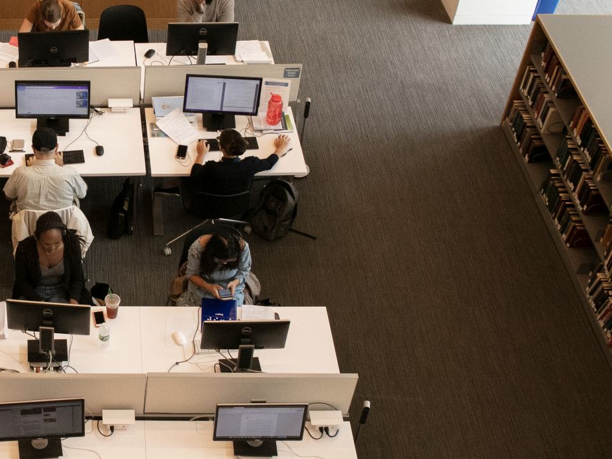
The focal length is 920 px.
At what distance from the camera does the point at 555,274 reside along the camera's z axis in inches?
247

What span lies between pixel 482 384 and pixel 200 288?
1.81 m

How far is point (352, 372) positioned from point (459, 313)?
2.86 ft

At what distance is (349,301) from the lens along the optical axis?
5877 millimetres

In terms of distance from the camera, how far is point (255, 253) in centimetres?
607

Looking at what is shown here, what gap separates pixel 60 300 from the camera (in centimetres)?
499

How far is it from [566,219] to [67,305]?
11.9 ft

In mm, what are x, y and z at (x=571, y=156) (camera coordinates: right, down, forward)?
(1753, -480, 6364)

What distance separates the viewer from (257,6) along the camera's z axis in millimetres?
8367

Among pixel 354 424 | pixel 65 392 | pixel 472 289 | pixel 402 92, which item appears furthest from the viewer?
pixel 402 92

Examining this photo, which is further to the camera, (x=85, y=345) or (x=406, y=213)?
(x=406, y=213)

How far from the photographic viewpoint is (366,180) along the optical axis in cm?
680

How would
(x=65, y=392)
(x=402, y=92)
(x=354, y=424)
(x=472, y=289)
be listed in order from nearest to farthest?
(x=65, y=392), (x=354, y=424), (x=472, y=289), (x=402, y=92)

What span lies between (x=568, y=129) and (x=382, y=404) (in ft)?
7.95

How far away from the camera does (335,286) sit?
5951 mm

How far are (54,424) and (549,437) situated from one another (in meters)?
2.81

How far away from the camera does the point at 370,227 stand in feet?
21.1

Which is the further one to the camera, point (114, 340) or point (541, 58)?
point (541, 58)

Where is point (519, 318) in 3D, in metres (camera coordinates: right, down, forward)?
(1.34, 0.56, 5.95)

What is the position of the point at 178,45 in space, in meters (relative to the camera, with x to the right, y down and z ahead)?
(-0.89, -1.28, 6.45)

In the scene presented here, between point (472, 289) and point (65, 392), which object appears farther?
point (472, 289)

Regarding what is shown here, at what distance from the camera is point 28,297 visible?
4.87m

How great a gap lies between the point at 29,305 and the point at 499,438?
107 inches
